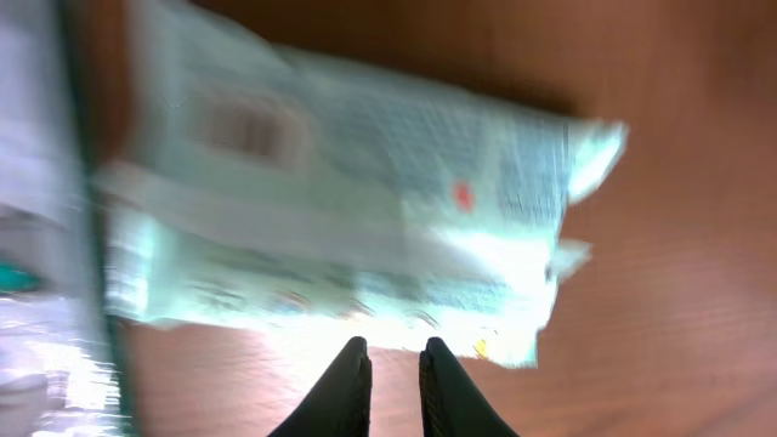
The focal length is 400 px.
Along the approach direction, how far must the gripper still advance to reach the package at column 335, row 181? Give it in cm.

Around 4.4 cm.

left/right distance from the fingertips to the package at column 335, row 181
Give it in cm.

1.6 cm to the left.

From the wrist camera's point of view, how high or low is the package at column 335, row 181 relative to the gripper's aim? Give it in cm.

2.9 cm up.

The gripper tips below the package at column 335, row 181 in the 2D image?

Yes.

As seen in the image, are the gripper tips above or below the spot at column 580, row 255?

Below.

